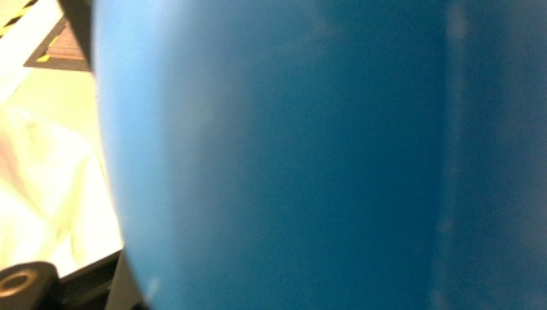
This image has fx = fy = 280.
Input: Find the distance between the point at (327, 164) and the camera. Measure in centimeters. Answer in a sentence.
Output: From where the picture was taken, the point at (327, 164) is about 4.4 cm away.
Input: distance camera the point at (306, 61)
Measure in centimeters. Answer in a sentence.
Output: The z-distance from the camera to the point at (306, 61) is 4.3 cm.
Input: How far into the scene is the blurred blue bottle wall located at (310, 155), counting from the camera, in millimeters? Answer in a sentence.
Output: Measured from the camera, the blurred blue bottle wall located at (310, 155) is 44 mm away.
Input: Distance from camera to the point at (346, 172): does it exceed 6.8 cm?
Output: No.
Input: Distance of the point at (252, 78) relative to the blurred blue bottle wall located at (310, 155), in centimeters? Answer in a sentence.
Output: Going straight from the blurred blue bottle wall located at (310, 155) to the point at (252, 78) covers 1.5 cm.
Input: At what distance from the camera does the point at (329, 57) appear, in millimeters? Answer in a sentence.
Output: Relative to the camera, the point at (329, 57) sits at a depth of 42 mm.
